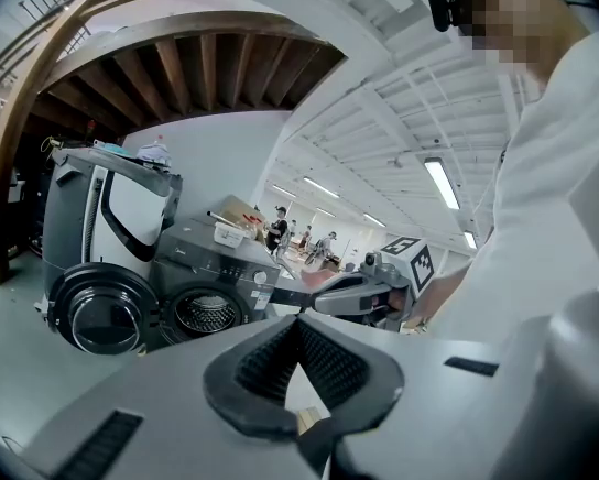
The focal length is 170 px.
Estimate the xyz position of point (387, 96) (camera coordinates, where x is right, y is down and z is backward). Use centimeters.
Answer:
(86.9, -138.5, -119.4)

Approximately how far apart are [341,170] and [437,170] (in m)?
2.037

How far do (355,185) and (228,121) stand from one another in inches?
118.81

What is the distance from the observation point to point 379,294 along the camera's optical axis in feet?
0.673

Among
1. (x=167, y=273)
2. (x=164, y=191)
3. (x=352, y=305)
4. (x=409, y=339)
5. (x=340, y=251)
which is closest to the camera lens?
(x=409, y=339)

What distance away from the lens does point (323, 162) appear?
3124mm

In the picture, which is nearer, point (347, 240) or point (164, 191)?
point (164, 191)

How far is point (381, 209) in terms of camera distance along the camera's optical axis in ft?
14.716

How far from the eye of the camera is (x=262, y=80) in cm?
114.9

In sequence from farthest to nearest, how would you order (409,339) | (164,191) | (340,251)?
(340,251) > (164,191) > (409,339)

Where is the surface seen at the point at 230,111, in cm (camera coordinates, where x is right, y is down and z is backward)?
(-80.0, -149.9, -154.7)

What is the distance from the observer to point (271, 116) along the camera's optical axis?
1799mm

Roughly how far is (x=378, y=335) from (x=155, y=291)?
0.883 m

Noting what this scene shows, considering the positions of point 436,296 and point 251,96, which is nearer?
point 436,296

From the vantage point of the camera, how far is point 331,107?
1.376 metres

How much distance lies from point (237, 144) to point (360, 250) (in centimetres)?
550.3

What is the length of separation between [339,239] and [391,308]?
574.6 cm

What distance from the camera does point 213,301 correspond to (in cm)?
115.3

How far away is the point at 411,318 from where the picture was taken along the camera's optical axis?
0.244 meters

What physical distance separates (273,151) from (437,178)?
2.038 meters

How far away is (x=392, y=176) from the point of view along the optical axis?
2.697m

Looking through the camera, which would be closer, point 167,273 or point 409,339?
point 409,339

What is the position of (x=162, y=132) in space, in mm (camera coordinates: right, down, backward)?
(-1534, -1190, -1318)
